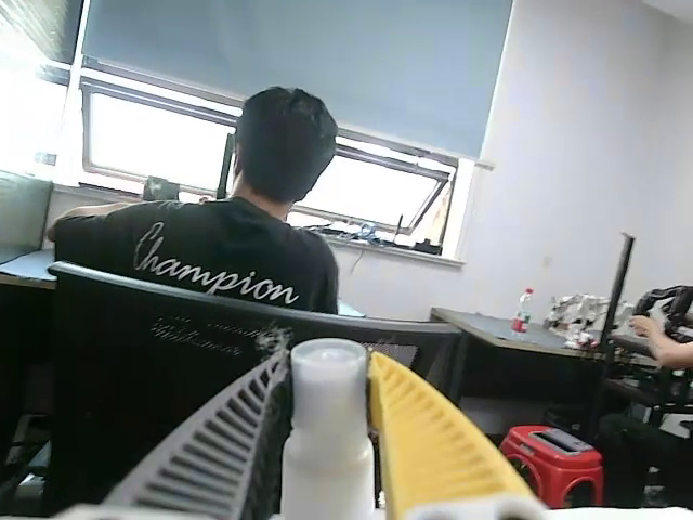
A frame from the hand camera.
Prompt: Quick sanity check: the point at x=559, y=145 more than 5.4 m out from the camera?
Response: no

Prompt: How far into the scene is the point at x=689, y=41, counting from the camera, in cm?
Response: 255.6 cm

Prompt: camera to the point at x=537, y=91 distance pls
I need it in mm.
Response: 2342 mm

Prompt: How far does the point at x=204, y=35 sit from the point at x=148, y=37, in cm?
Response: 19.4 cm

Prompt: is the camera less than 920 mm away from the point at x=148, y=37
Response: no

